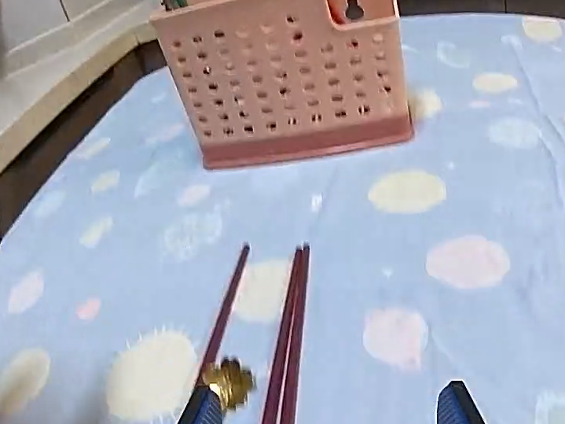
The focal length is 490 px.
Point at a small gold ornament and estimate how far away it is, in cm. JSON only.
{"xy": [232, 382], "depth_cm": 23.9}
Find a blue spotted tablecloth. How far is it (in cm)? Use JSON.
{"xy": [563, 235], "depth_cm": 27.5}
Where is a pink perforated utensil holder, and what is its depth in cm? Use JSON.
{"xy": [288, 78], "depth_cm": 34.5}
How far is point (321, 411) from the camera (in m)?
0.229
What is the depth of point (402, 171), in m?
0.352
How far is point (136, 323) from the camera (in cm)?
29.5
